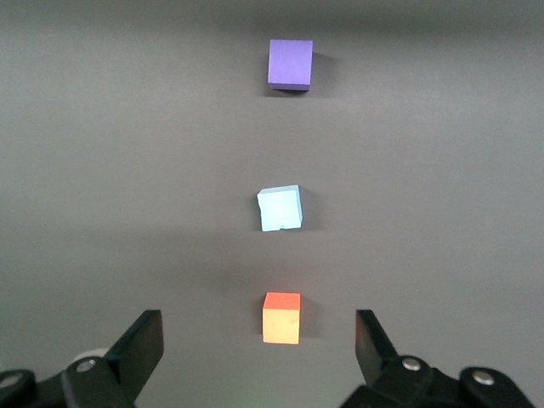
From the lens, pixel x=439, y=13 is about 489 millimetres away.
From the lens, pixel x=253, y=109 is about 542 millimetres away.
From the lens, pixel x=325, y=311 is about 596 millimetres away.
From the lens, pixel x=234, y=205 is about 575 millimetres away.
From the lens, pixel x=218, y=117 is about 550 millimetres away.
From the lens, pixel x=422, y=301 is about 575 millimetres away.
